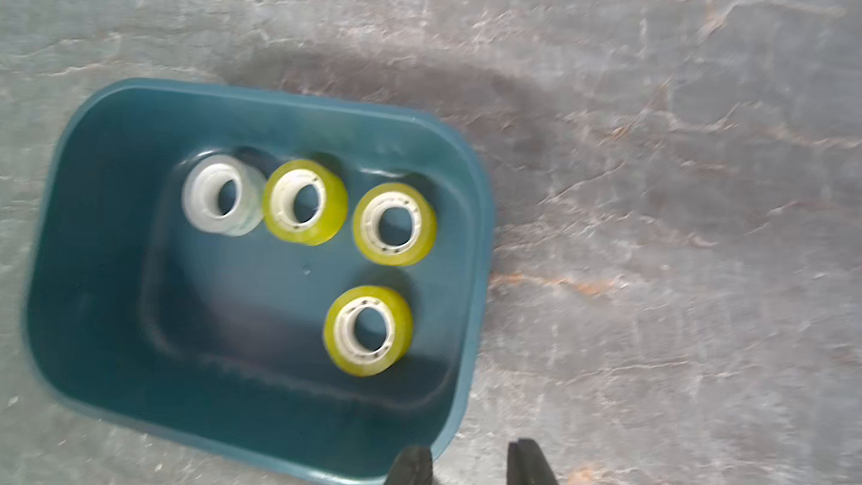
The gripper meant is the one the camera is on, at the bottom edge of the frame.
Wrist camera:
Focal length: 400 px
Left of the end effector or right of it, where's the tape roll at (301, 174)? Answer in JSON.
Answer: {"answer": "left"}
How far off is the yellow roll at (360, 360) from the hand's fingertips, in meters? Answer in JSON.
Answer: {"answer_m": 0.153}
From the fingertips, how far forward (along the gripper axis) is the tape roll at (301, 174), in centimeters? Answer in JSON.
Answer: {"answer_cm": 18.1}
